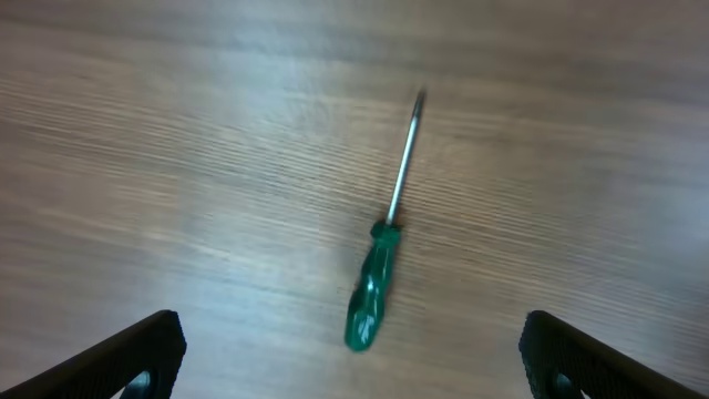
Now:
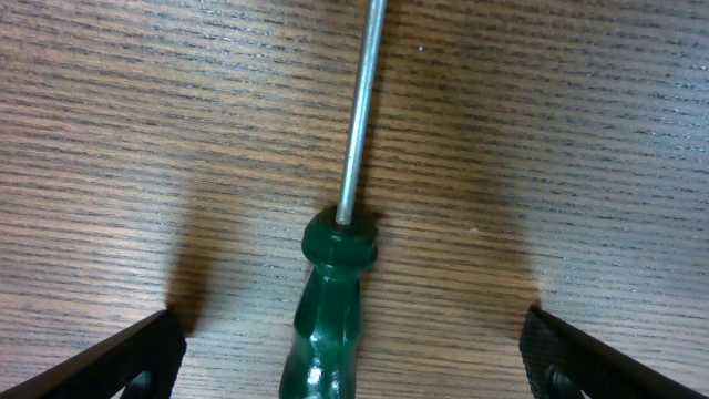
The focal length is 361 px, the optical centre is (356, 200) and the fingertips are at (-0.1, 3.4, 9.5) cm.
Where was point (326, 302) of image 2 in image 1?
[379, 261]
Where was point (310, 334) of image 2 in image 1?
[371, 276]
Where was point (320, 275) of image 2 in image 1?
[376, 245]
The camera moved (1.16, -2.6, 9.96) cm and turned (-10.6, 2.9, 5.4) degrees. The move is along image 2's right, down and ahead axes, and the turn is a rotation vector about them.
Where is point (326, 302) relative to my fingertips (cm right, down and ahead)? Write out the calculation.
Same point in image 1: (379, 261)
Lens distortion: small
Without the rotation = (379, 261) rotated by (10.6, -2.9, -5.4) degrees = (363, 192)
Shift in y = 192 − 302 = -110 px
Pixels from centre = 192 − 200 = -8 px
Depth = (focal length × move down − pixels from centre × move ahead) / shift = (361 × (-2.6) − (-8) × 9.96) / (-110) = (-938.6 − (-79.68)) / (-110) = -858.92 / (-110) = 7.8 cm
Right of the camera = (x − centre x) × depth / focal length = (326 − 356) × 7.8 / 361 = -0.6 cm
Down from the camera = (y − centre y) × depth / focal length = (302 − 200) × 7.8 / 361 = 2.2 cm
From the fingertips = (right, down, depth) − fingertips = (-0.6, 2.2, 7.8) − (-0.1, 3.4, 9.5) = (-0.5, -1.2, -1.7) cm
Between the fingers? maybe
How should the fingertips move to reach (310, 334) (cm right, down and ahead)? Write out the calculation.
Same point in image 1: (371, 276)
Lens distortion: small
Without the rotation = (371, 276) rotated by (10.6, -2.9, -5.4) degrees = (356, 207)
Shift in y = 207 − 334 = -127 px
Pixels from centre = 207 − 200 = 7 px
Depth = (focal length × move down − pixels from centre × move ahead) / shift = (361 × (-2.6) − 7 × 9.96) / (-127) = (-938.6 − 69.72) / (-127) = -1008.32 / (-127) = 7.9 cm
Right of the camera = (x − centre x) × depth / focal length = (310 − 356) × 7.9 / 361 = -1.0 cm
Down from the camera = (y − centre y) × depth / focal length = (334 − 200) × 7.9 / 361 = 2.9 cm
From the fingertips = (right, down, depth) − fingertips = (-1.0, 2.9, 7.9) − (-0.1, 3.4, 9.5) = (-0.9, -0.5, -1.6) cm
Between the fingers? maybe
